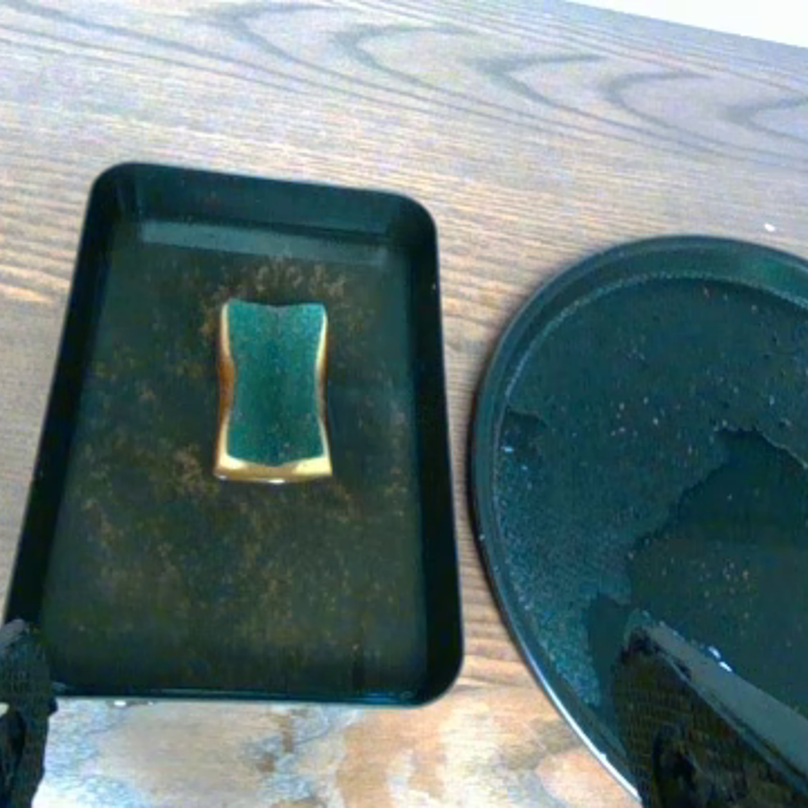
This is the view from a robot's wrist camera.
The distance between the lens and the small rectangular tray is 34 cm.
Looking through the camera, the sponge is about 36 cm away.
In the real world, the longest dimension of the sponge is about 9 cm.
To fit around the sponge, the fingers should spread 5 cm.
